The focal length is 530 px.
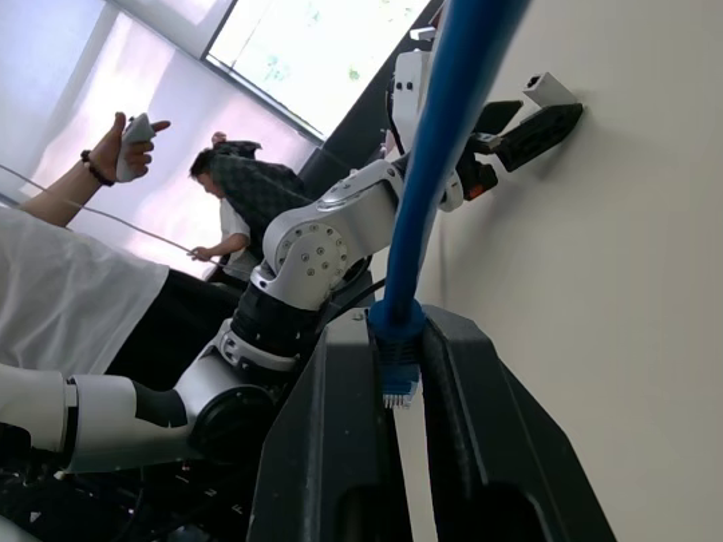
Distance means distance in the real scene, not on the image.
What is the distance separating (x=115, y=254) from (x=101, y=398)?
564mm

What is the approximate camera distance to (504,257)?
0.363 m

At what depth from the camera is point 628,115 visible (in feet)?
1.078

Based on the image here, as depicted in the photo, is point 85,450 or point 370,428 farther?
point 85,450

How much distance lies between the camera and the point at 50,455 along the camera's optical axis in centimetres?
33.1

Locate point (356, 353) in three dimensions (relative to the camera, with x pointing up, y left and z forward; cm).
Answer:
(-1.2, 0.1, 7.6)

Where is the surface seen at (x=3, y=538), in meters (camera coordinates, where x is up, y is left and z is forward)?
(-0.135, 0.180, 0.254)

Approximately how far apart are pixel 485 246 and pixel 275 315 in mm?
164

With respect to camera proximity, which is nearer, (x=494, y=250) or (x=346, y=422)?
(x=346, y=422)

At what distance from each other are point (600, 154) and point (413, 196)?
307 mm

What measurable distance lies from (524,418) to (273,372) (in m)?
0.365

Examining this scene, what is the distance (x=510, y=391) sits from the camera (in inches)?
2.76

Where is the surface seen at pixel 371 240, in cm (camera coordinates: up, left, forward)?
(2.4, -0.7, 40.9)

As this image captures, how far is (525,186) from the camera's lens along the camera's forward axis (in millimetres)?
382

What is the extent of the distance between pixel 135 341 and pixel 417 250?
0.831m

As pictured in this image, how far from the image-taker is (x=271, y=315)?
40.3 cm

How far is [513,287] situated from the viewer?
1.115 ft

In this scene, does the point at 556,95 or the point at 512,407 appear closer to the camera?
the point at 512,407

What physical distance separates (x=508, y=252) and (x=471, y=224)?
0.059 m

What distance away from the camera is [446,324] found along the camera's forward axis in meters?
0.085

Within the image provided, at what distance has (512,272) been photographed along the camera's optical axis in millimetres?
349
